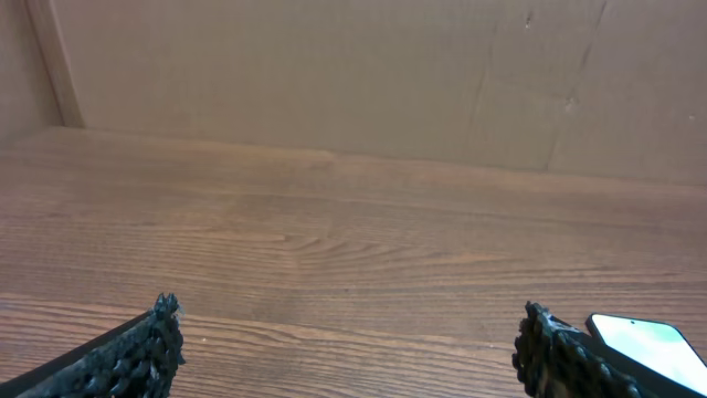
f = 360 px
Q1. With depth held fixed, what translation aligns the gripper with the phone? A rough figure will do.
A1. Right 0.25m, then down 0.17m.

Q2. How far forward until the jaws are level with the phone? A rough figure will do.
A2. 0.15m.

